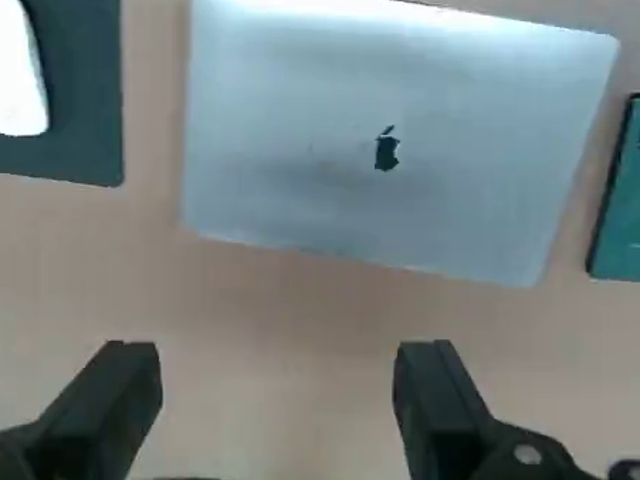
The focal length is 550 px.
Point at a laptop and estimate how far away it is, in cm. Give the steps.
Pixel: (392, 132)
Edge pixels: (187, 100), (578, 163)
Span in the image = √((578 - 187)² + (163 - 100)²) = 396 px
Actual span ≈ 30.9 cm
Depth = focal length · actual span / span in the image = 550 · 30.9 / 396 = 42.9 cm
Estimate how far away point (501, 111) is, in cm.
41.3
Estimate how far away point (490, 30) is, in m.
0.392
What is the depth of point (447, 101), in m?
0.413
